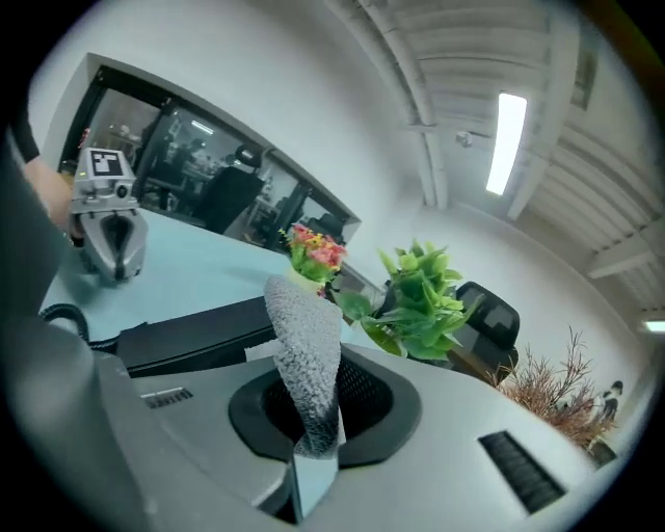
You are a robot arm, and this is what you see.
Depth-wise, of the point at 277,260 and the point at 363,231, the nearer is the point at 277,260.
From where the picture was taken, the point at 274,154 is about 1.54 m away.
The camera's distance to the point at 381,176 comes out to 2.43 m.
